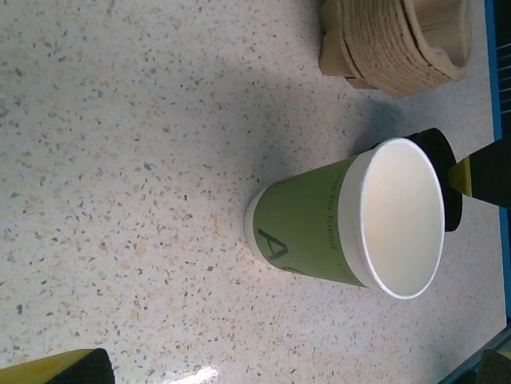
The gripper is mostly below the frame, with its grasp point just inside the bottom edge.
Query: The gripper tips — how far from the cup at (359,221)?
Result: Something like 0.097 meters.
